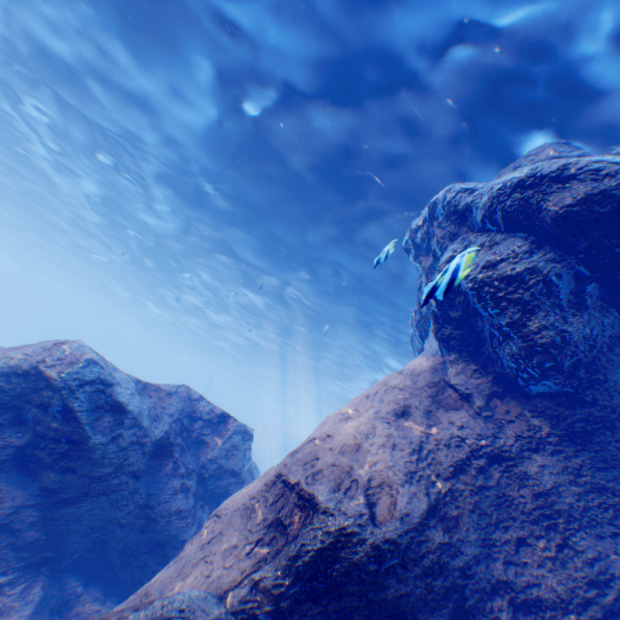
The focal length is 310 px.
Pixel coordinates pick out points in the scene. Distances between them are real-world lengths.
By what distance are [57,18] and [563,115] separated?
13.4 m

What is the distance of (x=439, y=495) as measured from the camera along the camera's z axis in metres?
4.20

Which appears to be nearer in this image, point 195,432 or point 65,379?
point 65,379

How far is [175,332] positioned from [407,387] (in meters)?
42.9

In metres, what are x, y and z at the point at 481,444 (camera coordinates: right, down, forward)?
(2.64, 2.06, 4.76)

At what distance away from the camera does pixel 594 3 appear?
4695 millimetres

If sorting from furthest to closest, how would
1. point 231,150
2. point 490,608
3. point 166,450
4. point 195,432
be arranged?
point 231,150 → point 195,432 → point 166,450 → point 490,608

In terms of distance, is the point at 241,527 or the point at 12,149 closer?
the point at 241,527

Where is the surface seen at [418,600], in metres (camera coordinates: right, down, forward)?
(1.27, 3.41, 3.64)

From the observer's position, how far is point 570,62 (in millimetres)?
5320

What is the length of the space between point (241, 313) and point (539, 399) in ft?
69.8

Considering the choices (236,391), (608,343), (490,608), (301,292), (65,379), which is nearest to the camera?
(490,608)

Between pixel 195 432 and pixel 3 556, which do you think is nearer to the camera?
pixel 3 556

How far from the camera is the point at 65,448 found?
5.23 metres

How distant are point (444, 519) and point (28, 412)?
6.85 m

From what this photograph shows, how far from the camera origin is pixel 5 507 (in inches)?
204

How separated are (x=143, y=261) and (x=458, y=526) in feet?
82.7

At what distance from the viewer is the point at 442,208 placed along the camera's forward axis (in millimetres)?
5949

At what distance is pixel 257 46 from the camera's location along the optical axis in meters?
7.25

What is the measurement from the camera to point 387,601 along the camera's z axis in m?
3.57

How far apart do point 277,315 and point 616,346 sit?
18.0m

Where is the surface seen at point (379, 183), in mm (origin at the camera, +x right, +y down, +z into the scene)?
(2002, -3654, 8961)

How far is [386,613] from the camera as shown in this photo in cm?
358
